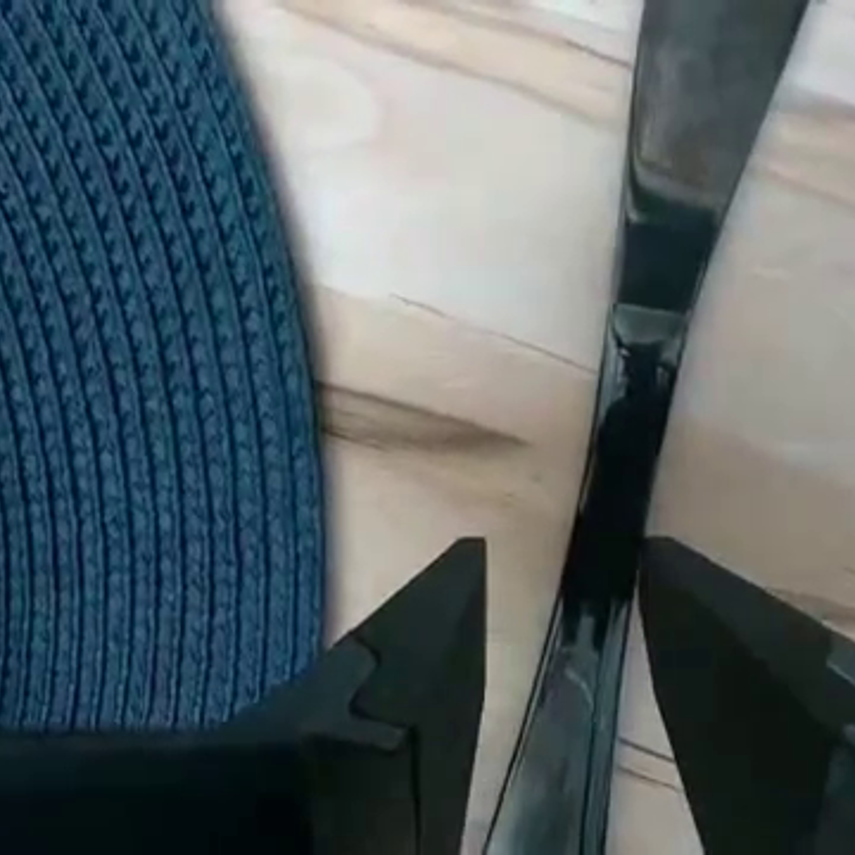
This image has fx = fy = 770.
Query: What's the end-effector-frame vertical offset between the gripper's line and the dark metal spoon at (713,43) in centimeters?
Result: 6.8 cm up
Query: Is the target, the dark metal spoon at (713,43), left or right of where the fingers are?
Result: right
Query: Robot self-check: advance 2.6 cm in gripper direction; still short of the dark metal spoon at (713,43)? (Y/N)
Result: N
